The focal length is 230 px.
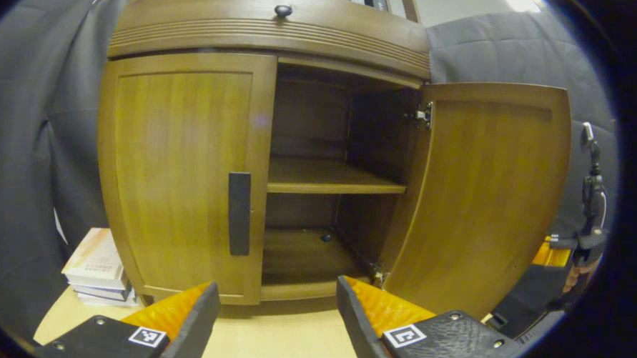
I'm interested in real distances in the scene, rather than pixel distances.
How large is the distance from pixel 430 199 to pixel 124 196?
0.866ft

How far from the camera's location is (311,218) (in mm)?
386

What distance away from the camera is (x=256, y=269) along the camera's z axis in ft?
0.583

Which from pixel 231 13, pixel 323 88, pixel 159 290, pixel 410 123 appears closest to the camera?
pixel 231 13

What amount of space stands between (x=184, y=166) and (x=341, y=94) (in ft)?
0.895

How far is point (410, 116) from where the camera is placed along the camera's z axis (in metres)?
0.216

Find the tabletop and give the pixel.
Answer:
(278, 356)

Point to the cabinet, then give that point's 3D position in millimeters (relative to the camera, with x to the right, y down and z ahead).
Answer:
(191, 163), at (-86, -12, 138)

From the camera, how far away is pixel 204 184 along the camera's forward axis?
145mm

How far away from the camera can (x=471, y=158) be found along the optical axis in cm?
15.9

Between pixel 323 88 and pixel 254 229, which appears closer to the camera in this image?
pixel 254 229

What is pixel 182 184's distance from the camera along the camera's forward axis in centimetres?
14.0

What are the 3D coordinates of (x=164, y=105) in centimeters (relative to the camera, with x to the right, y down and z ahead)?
(-10.1, -5.7, 12.0)

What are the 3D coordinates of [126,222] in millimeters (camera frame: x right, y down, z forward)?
(-151, 42, 132)

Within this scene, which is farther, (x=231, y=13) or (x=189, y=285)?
(x=189, y=285)

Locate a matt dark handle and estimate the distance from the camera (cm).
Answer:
(239,214), 14.6 cm

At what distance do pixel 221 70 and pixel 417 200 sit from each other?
211 millimetres

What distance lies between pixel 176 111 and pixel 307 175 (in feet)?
0.447

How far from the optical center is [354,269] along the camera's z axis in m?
0.279

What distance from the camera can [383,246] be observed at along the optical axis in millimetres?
260
